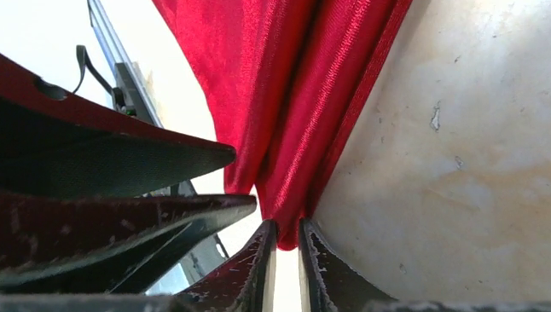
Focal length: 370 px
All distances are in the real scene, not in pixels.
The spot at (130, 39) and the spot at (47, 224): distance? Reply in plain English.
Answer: A straight line from the spot at (130, 39) to the spot at (47, 224) would be 33.0 cm long.
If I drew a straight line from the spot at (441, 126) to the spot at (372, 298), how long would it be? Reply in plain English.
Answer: The spot at (372, 298) lies at a distance from the spot at (441, 126) of about 4.3 cm.
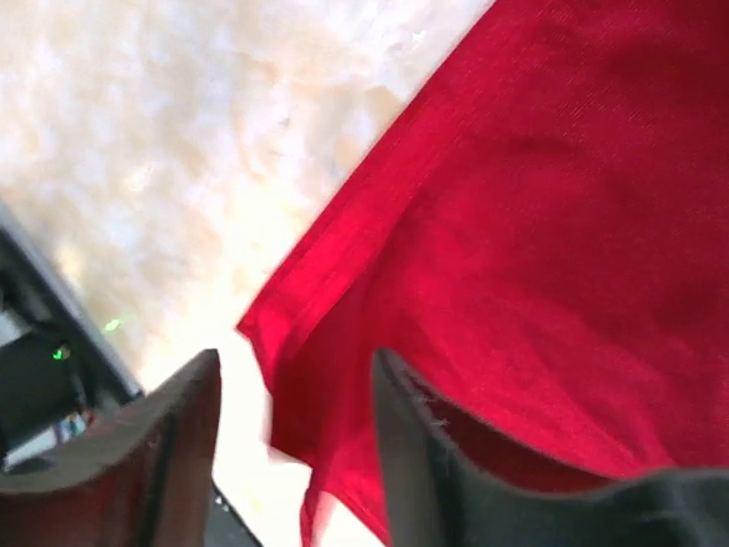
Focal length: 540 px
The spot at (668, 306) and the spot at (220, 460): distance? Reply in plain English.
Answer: A straight line from the spot at (668, 306) to the spot at (220, 460) would be 24.5 cm long.
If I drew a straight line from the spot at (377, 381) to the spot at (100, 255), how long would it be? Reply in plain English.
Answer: The spot at (100, 255) lies at a distance from the spot at (377, 381) of about 20.6 cm.
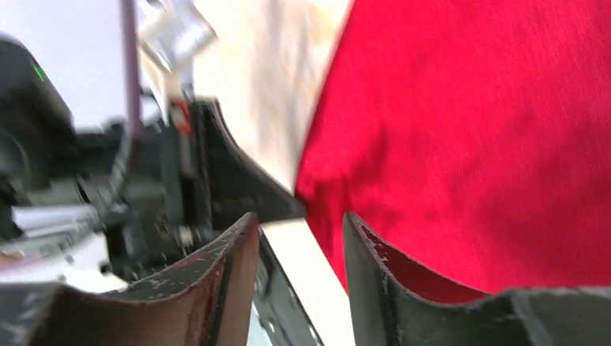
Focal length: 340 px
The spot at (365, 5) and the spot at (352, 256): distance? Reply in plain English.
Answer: A straight line from the spot at (365, 5) to the spot at (352, 256) would be 14.0 cm long.
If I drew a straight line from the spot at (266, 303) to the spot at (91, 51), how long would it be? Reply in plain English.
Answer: The spot at (91, 51) lies at a distance from the spot at (266, 303) of about 45.1 cm.
